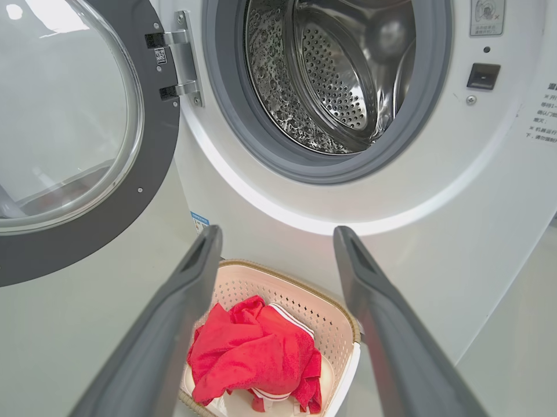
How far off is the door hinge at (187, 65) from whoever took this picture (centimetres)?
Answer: It's 41.9 cm away.
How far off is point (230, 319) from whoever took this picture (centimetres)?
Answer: It's 46.0 cm away.
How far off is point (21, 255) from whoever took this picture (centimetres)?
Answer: It's 32.9 cm away.
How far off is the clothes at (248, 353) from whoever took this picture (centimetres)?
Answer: It's 34.7 cm away.
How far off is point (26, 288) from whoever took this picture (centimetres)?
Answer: It's 63.2 cm away.
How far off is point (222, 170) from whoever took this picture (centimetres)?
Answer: It's 50.1 cm away.
